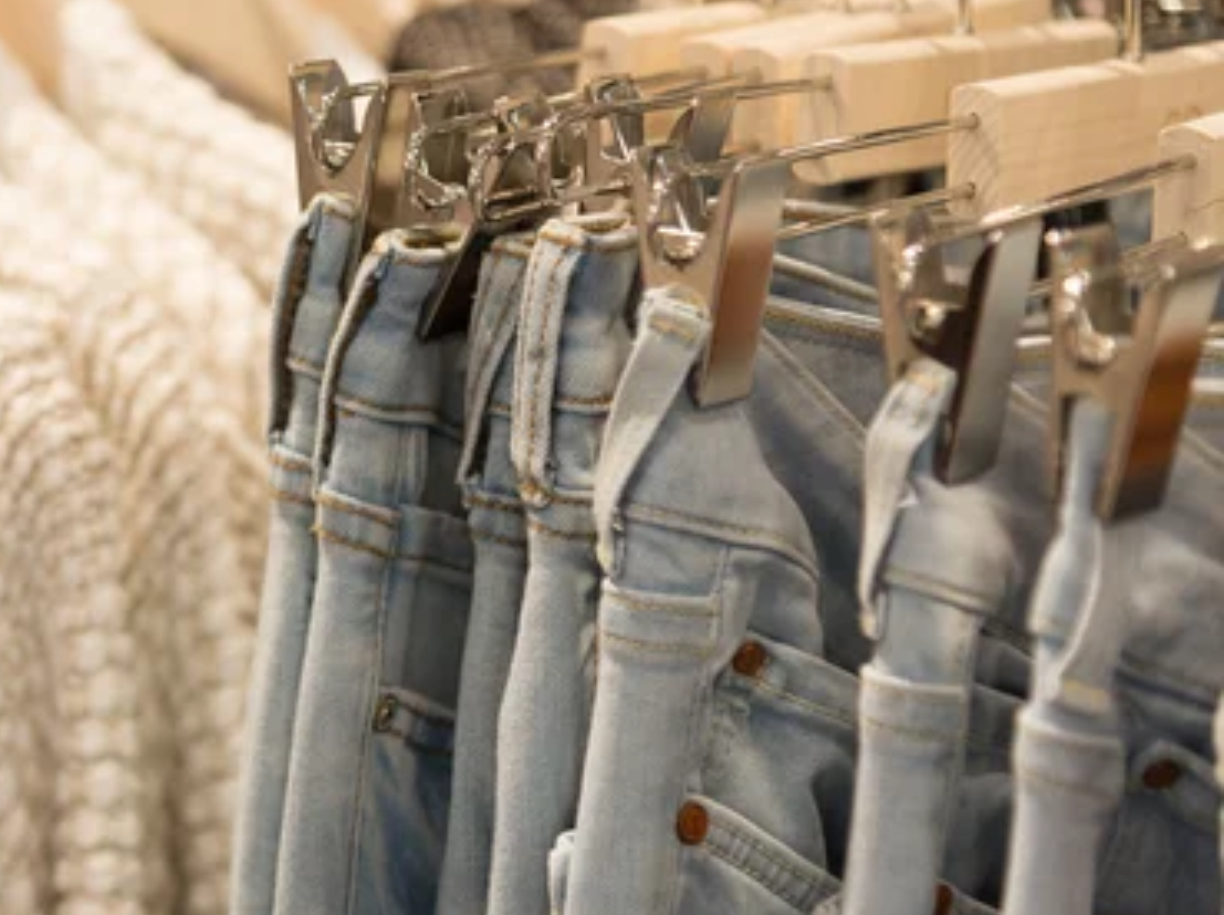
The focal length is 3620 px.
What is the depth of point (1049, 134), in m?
1.024
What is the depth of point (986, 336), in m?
0.899
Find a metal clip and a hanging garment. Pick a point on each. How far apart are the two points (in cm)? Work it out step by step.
Metal clip: pixel (731, 240), depth ≈ 93.0 cm
Hanging garment: pixel (144, 435), depth ≈ 122.3 cm
Offset in the image plane ≈ 16.5 cm
Depth offset = 122.3 - 93.0 = 29.3 cm
Distance = √(offset in the image plane² + depth offset²) = √(16.5² + 29.3²) = 33.6 cm
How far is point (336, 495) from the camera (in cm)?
102.2
